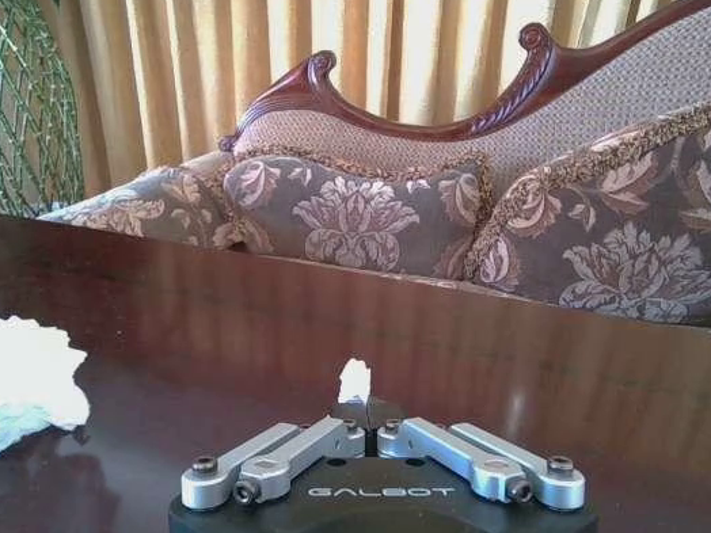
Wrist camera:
<question>Which is farther from the spot the photo was taken from, the point at (391, 25) or the point at (333, 238)?</question>
<answer>the point at (391, 25)</answer>
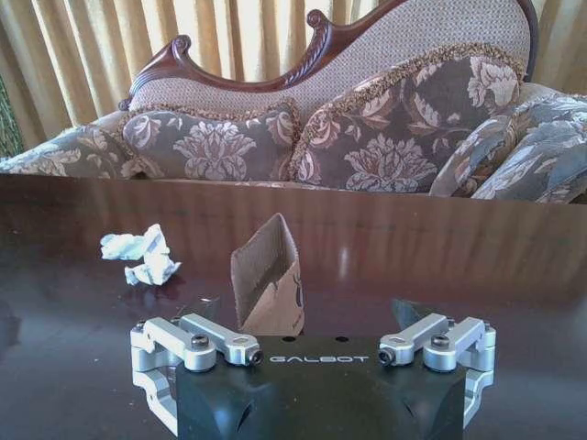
<question>Which is farther from the spot the photo was taken from, the point at (389, 159) or the point at (184, 235)?</question>
<answer>the point at (389, 159)</answer>
